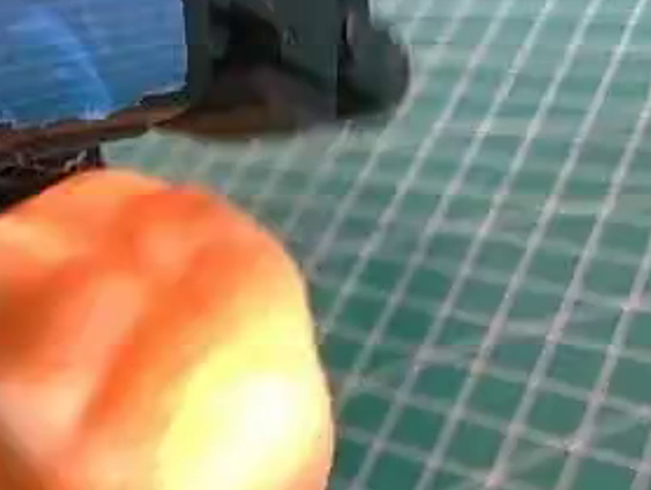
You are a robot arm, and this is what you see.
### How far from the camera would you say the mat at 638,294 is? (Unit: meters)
0.167 meters

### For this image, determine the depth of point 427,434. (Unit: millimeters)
156 millimeters

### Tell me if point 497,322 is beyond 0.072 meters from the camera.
yes

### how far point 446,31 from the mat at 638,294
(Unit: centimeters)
9.0 centimeters

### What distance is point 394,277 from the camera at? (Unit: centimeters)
18.1 centimeters

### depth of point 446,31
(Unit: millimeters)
230 millimeters

